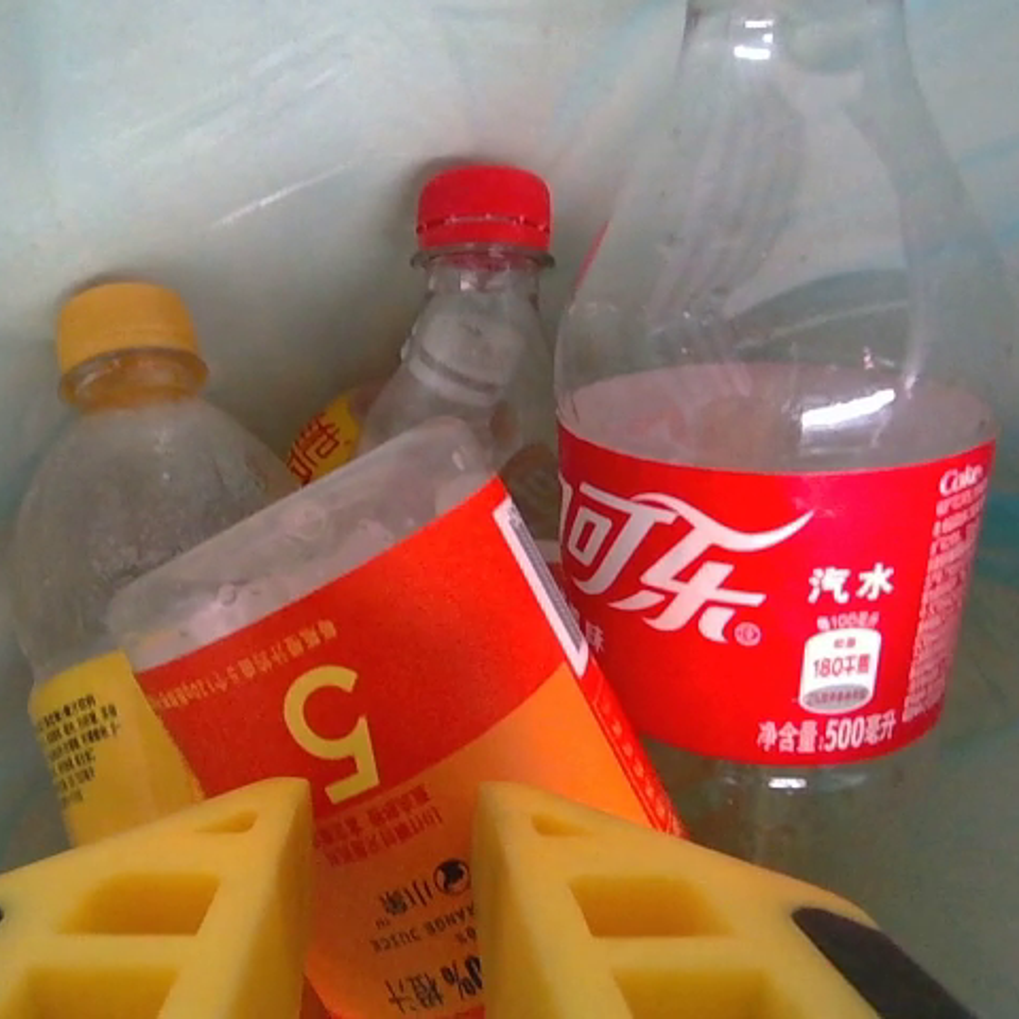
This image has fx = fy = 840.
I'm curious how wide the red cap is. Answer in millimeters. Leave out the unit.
16
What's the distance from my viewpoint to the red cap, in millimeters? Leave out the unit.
179
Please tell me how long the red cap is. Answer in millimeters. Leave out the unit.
29
